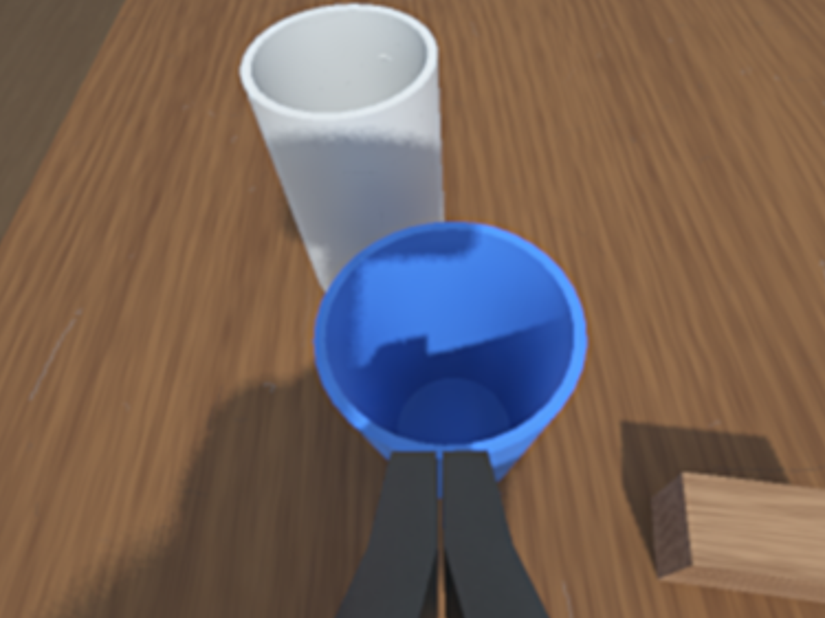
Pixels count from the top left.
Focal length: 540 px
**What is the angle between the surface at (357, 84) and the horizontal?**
90°

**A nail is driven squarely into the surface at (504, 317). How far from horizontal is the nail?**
7°

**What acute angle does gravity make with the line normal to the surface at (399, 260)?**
83°

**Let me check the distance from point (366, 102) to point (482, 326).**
4 inches

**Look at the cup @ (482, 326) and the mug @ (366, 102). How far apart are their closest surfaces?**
1 inch

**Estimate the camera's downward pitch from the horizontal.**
57°

